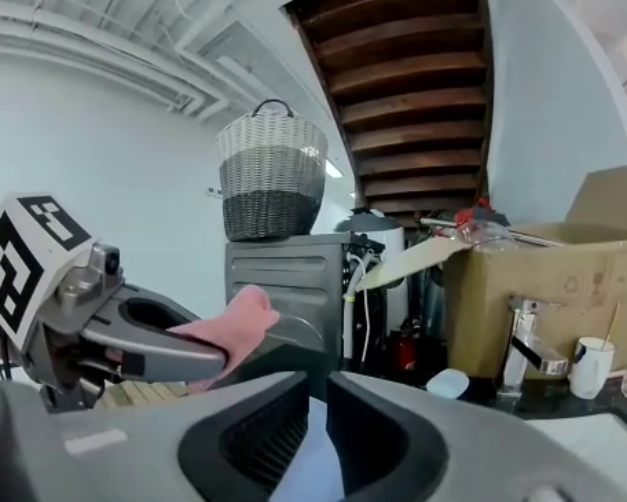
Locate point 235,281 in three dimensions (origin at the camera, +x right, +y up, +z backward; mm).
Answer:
(-303, -114, -782)

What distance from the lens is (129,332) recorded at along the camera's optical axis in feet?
0.346

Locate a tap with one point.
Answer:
[525, 336]

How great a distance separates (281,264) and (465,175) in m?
2.035

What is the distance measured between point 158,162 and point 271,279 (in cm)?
179.9

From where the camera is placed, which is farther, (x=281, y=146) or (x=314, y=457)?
(x=281, y=146)

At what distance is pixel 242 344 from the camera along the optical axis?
0.483 feet

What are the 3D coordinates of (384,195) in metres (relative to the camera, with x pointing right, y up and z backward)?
(0.756, 0.602, -2.169)

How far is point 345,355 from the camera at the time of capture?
0.562m

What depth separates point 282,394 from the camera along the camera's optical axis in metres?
0.078

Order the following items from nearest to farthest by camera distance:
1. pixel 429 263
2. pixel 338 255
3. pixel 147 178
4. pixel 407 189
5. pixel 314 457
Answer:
pixel 314 457 → pixel 429 263 → pixel 338 255 → pixel 147 178 → pixel 407 189

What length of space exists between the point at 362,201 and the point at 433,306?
4.633 ft

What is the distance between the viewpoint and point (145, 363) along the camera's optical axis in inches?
3.97

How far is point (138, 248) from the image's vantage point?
1.470m

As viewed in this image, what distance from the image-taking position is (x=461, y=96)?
1.185 meters

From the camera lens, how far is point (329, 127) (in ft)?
7.937

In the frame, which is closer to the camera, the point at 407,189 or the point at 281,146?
the point at 281,146

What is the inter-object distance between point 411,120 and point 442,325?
1.602 m
